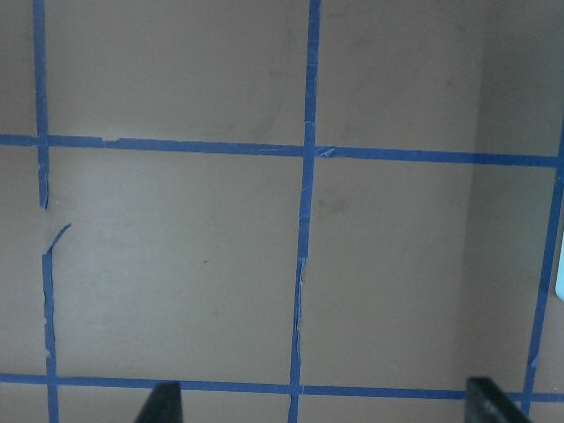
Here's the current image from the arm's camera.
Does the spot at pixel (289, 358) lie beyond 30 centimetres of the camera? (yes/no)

yes

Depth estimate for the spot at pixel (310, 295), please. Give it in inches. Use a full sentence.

The spot at pixel (310, 295) lies at roughly 18.0 inches from the camera.

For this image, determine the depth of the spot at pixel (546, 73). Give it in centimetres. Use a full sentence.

In this image, the depth of the spot at pixel (546, 73) is roughly 42.2 centimetres.

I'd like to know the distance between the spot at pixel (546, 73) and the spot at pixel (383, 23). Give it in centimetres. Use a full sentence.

From the spot at pixel (546, 73) to the spot at pixel (383, 23) it is 15.5 centimetres.

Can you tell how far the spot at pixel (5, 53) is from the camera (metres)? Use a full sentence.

The spot at pixel (5, 53) is at a depth of 0.421 metres.

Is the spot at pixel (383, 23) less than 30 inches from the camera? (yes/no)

yes

